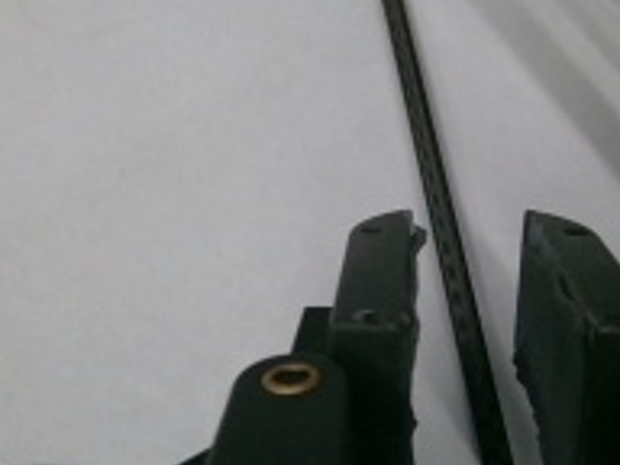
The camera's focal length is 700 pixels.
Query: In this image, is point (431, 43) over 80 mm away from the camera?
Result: Yep.
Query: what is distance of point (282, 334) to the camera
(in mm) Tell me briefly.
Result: In camera coordinates, point (282, 334) has a depth of 131 mm.
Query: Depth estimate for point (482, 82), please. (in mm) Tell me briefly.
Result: The range from the camera to point (482, 82) is 141 mm.
